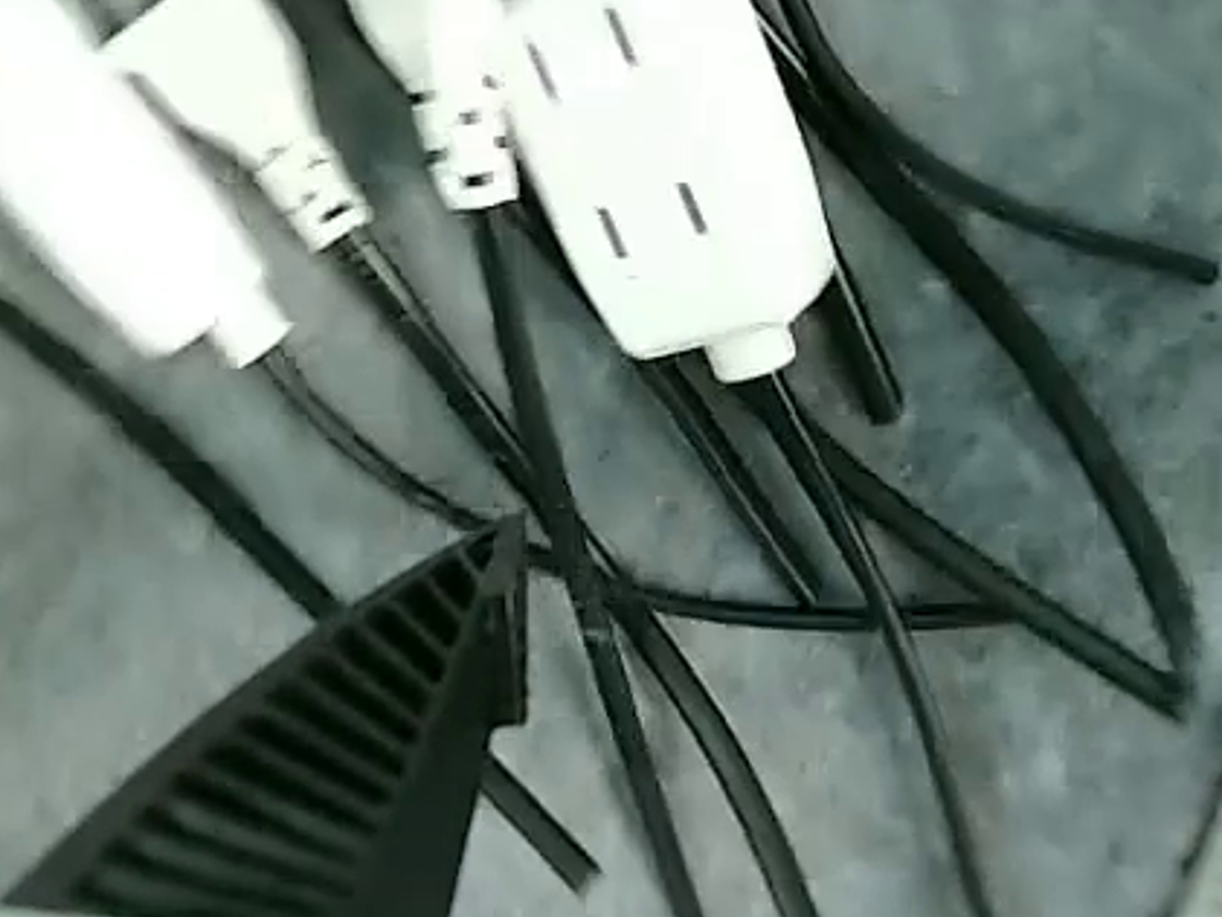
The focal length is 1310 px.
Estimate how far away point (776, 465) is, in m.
0.20
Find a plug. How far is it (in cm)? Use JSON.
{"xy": [10, 79], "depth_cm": 18.4}
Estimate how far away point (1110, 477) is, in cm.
19.0
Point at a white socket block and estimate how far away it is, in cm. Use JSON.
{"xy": [660, 149], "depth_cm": 17.3}
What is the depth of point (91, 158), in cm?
18.6
